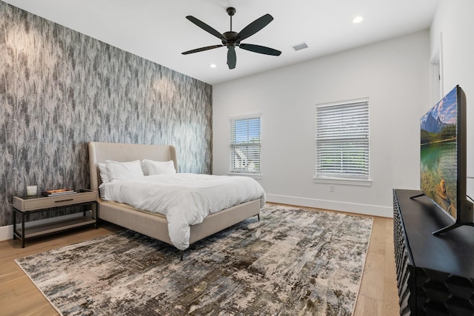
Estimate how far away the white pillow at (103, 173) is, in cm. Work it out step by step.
Opposite edges: (100, 162), (105, 182)
True size ~ 33.1 cm
Apparent size = sqrt((105 - 100)**2 + (182 - 162)**2) = 21 px
Focal length ~ 220 px
Distance = focal length * true size / apparent size = 220 * 33.1 / 21 = 346.8 cm
